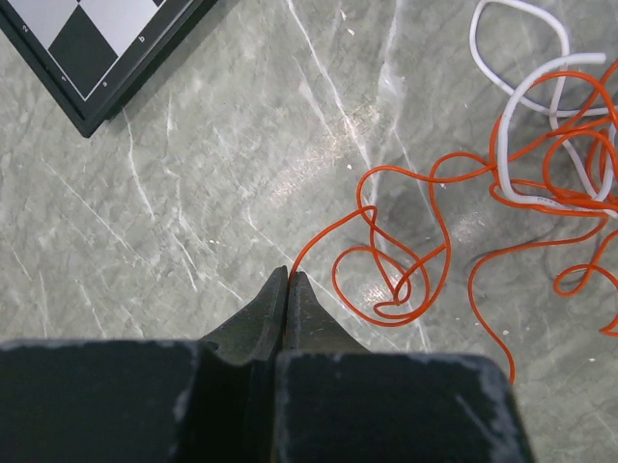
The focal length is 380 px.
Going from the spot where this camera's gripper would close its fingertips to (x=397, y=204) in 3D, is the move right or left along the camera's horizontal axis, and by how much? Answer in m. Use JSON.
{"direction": "right", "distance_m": 0.055}

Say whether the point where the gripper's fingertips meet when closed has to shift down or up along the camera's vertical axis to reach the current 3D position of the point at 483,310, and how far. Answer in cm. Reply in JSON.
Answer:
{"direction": "down", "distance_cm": 2.4}

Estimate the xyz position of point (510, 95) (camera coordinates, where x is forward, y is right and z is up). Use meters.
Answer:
(0.175, 0.095, 0.065)

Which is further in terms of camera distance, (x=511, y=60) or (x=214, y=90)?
(x=214, y=90)

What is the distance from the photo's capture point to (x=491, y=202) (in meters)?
0.192

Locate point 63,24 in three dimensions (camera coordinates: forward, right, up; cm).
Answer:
(21.0, -13.7, 11.8)

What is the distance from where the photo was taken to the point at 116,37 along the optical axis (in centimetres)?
20.3

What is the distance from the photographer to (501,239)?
7.68 inches

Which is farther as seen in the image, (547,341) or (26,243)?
(26,243)

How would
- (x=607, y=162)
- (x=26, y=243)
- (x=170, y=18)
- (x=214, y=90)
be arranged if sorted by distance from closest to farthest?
(x=607, y=162), (x=170, y=18), (x=214, y=90), (x=26, y=243)

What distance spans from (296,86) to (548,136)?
0.127 metres

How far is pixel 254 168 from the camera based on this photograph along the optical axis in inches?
8.76

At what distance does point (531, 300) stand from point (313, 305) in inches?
5.96

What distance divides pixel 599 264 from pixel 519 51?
111 mm

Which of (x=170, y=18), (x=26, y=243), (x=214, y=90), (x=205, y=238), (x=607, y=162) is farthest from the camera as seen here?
(x=26, y=243)

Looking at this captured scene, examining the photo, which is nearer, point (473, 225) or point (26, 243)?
point (473, 225)

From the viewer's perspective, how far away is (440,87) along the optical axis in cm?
18.4

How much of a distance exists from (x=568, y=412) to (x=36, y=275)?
1.250 feet

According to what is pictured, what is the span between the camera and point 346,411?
3.1 centimetres

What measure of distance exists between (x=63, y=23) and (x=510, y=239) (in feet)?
0.888

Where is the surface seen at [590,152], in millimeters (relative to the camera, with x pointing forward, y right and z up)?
(173, 131, 38)

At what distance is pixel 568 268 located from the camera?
0.190 meters

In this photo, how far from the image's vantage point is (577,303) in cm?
19.3

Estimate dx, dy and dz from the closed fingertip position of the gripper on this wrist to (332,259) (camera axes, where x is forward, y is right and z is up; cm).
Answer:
(7.5, 2.1, 0.2)

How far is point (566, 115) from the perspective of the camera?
17.2 cm

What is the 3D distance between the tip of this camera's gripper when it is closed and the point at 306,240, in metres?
0.078

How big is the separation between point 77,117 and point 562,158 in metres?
0.262
